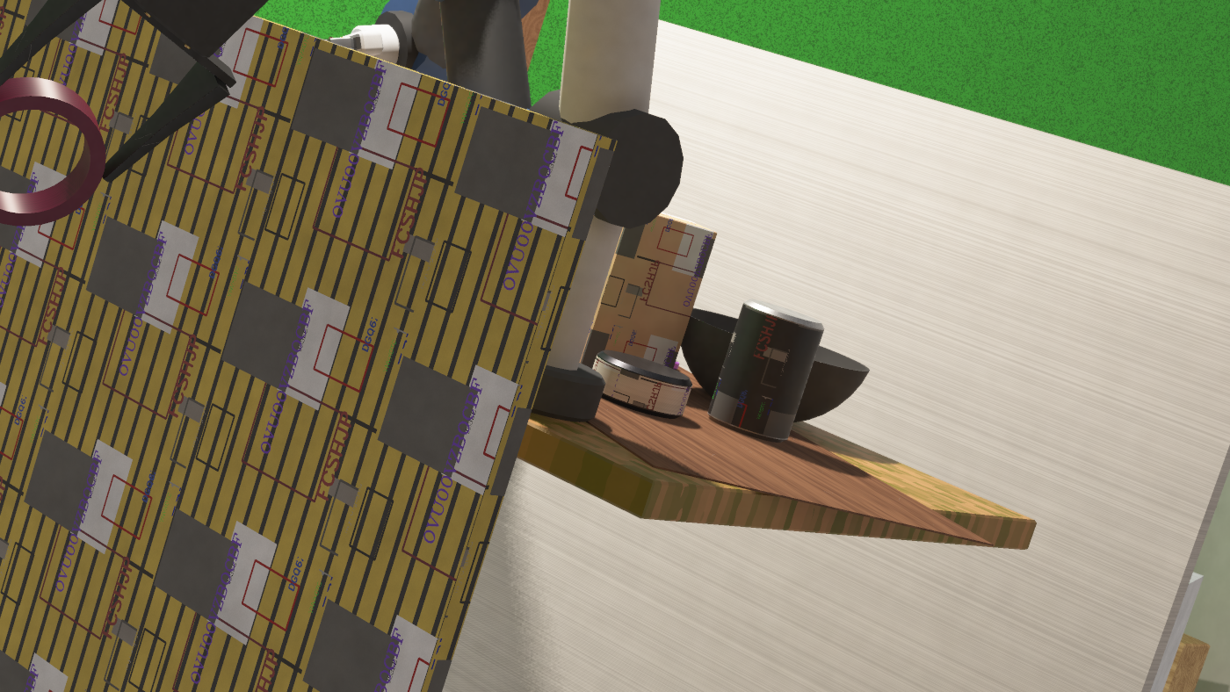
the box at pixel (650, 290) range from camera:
2.00 m.
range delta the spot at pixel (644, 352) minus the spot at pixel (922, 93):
-2.99 m.
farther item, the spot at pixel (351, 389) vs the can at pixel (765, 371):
The can at pixel (765, 371).
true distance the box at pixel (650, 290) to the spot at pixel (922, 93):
3.12 m.
